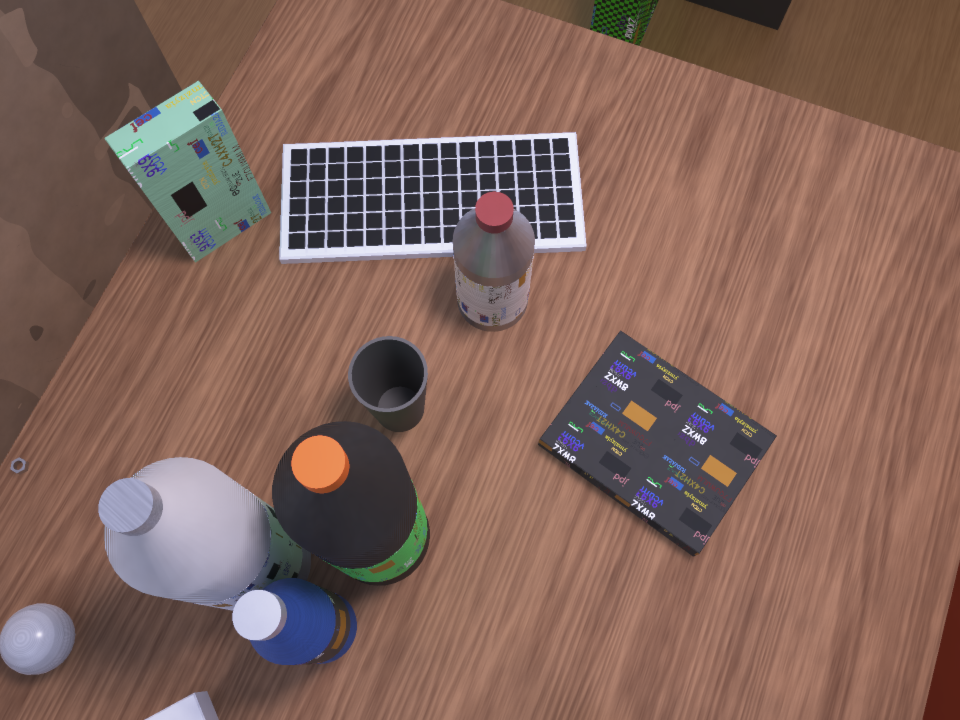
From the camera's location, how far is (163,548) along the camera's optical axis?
1.687 feet

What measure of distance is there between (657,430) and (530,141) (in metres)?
0.323

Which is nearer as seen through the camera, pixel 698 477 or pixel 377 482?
pixel 377 482

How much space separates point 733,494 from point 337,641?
35.9 cm

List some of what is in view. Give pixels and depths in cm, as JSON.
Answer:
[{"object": "ball", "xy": [37, 639], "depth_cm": 70.9}, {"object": "box", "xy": [657, 442], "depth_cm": 78.8}]

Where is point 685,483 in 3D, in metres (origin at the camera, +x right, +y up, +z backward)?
(0.181, -0.109, -0.776)

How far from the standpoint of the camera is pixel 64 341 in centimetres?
145.8

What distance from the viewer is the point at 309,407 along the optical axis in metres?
0.825

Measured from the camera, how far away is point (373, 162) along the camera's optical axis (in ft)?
2.919

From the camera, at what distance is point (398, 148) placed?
895mm

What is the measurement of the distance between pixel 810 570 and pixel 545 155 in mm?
467

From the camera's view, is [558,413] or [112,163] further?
[112,163]

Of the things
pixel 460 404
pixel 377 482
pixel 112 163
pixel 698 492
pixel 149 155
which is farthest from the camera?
pixel 112 163

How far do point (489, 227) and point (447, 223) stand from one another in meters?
0.188

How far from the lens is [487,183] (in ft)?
2.891

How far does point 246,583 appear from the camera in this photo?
2.018 feet

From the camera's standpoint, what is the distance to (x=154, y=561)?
520 millimetres

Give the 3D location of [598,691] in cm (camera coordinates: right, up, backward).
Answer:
(10.0, -28.0, -74.4)
